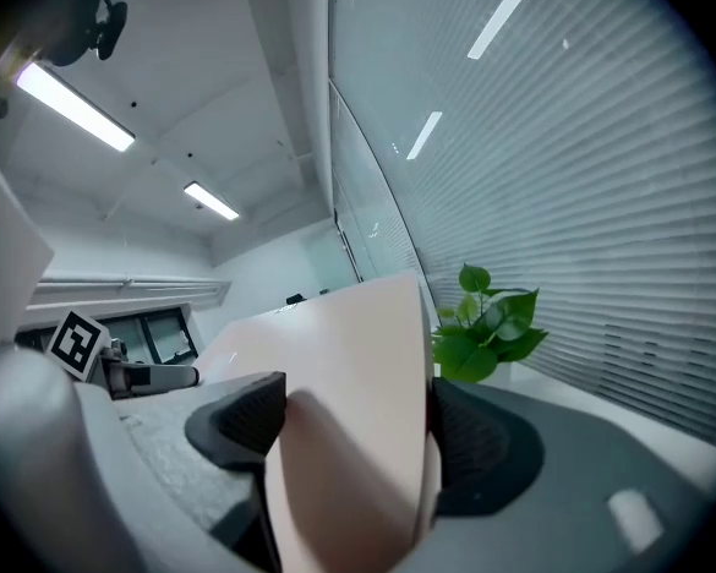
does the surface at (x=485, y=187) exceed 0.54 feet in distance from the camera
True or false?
True.

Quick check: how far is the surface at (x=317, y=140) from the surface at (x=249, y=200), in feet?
Roughly 7.7 feet.

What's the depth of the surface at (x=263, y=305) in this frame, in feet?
Roughly 12.7 feet.

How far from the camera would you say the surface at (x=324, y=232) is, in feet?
Roughly 13.2 feet.

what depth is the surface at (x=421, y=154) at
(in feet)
Roughly 1.8 feet.

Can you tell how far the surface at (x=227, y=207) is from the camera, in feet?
Roughly 8.0 feet.

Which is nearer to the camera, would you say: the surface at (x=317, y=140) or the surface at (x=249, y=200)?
The surface at (x=317, y=140).

